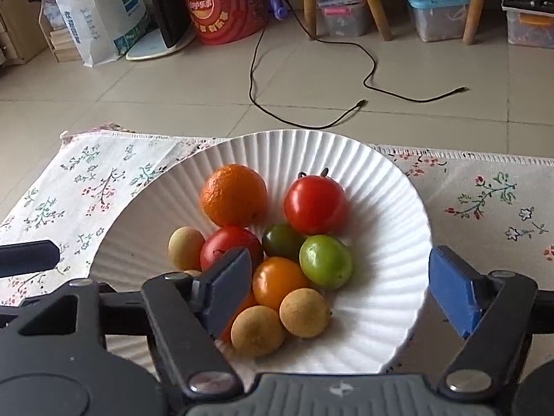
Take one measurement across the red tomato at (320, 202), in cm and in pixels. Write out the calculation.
True size ≈ 3.5 cm
Edge pixels: (284, 213), (345, 196)
Size in pixels = √((345 − 284)² + (213 − 196)²) = 63 px
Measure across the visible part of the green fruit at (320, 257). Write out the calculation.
True size ≈ 3.1 cm
Edge pixels: (302, 244), (349, 278)
Size in pixels = √((349 − 302)² + (278 − 244)²) = 58 px
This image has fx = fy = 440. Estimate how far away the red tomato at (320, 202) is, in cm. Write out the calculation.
Depth = focal length × true size / size in pixels = 440 × 3.5 / 63 = 24.4 cm
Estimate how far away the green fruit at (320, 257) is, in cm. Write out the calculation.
Depth = focal length × true size / size in pixels = 440 × 3.1 / 58 = 23.5 cm
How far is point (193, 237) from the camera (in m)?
0.251
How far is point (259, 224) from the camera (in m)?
0.272
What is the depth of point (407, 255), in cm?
21.3
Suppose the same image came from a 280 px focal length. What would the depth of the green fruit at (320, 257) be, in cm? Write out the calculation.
Depth = focal length × true size / size in pixels = 280 × 3.1 / 58 = 15.0 cm
